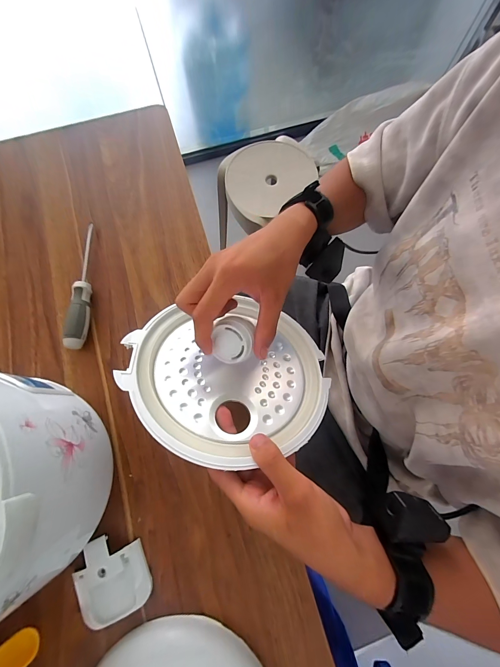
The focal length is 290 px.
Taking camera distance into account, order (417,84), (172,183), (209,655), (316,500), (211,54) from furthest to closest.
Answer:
(417,84)
(211,54)
(172,183)
(209,655)
(316,500)

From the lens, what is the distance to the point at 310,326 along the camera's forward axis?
50.5cm

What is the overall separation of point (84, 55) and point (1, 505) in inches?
61.87

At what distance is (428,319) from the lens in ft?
0.899

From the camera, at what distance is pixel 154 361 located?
298 mm

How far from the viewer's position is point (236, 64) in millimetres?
1036

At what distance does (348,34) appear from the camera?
104.0cm

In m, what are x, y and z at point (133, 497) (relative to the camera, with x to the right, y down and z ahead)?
(-0.133, 0.187, 0.334)

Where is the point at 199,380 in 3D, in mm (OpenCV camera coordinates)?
(-52, 48, 298)

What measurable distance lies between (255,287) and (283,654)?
1.200ft

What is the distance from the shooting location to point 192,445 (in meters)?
0.247

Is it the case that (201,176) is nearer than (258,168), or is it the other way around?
(258,168)

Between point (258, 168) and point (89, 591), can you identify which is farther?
point (258, 168)

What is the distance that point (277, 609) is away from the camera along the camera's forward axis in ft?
1.002

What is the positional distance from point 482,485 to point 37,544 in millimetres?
380

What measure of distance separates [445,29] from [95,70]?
4.480ft

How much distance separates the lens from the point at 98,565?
0.994 feet

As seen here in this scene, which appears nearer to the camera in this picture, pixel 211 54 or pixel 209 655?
pixel 209 655

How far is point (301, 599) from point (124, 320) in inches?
15.05

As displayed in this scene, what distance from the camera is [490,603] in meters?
0.247

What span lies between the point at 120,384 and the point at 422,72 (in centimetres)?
166.5

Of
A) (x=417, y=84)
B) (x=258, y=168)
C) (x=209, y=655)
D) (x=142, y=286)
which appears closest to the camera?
(x=209, y=655)

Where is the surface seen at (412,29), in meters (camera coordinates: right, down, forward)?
(0.596, -1.111, 1.070)
